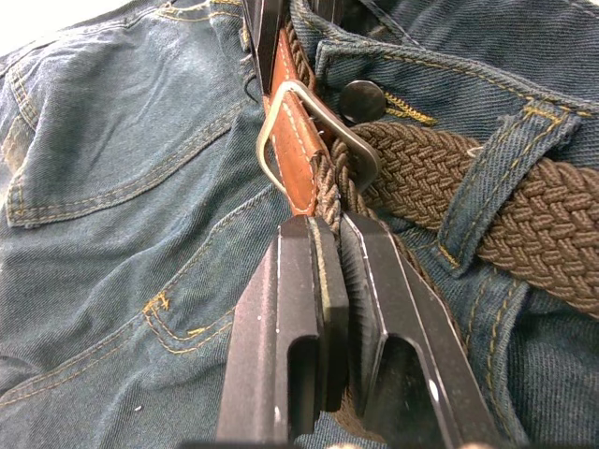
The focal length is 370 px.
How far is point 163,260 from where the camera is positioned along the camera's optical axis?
0.16m

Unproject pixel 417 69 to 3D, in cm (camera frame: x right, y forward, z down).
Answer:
(3.5, 10.7, -4.5)

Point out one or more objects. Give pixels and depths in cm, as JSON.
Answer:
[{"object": "silver buckle", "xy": [337, 131], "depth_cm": 9.8}]

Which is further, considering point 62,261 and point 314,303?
point 62,261

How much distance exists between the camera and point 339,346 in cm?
6.5

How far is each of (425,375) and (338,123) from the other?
0.07 metres

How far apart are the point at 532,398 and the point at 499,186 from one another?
5.1 cm

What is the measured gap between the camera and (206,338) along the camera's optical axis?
14.2 cm

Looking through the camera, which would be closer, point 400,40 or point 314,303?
point 314,303

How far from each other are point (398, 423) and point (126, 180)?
0.573 feet

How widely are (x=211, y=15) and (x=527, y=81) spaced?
16.0 centimetres

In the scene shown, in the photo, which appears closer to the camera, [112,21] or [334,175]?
[334,175]

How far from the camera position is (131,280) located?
168 mm

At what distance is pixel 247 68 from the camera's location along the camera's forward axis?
17.7 cm

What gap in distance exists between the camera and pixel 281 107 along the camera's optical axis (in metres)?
0.11

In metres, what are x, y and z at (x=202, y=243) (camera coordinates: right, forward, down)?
(-0.042, 0.159, 0.009)

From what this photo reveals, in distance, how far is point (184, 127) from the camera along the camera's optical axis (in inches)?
7.20

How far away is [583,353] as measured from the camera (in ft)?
0.28
